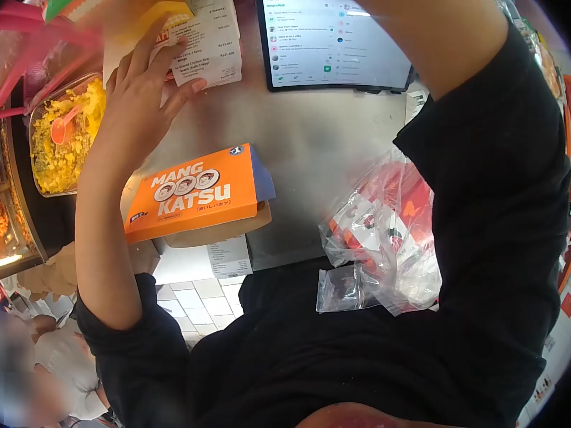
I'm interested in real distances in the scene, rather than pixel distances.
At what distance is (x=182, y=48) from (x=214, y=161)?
15.1 cm

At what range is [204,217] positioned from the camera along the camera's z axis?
0.706 feet

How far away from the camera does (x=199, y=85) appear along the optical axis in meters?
0.180

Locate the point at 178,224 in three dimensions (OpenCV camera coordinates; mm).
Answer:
(-114, 11, 215)

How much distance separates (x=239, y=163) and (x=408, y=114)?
0.431 metres

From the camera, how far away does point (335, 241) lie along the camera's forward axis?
1.079 ft

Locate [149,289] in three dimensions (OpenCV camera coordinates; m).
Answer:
(-0.198, 0.114, 0.265)

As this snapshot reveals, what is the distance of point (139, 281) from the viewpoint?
26.0 cm

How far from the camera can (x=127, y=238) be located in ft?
0.716

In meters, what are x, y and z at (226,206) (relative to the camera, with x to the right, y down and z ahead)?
(-0.060, -0.008, 0.219)

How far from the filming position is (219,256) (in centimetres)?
40.4

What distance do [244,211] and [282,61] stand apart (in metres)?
0.227

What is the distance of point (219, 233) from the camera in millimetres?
343

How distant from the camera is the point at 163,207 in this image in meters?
0.230

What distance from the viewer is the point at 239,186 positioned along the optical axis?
0.233m

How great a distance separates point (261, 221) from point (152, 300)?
21.0cm
